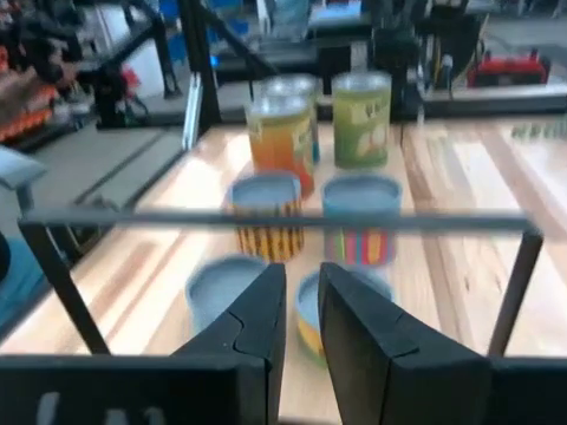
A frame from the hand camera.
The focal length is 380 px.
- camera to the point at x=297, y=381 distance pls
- 25.6 cm
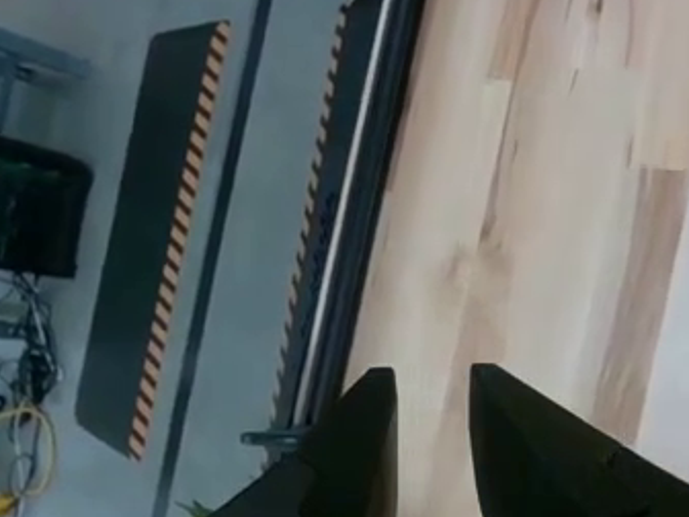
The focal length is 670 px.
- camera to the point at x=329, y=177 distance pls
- 181.1 cm
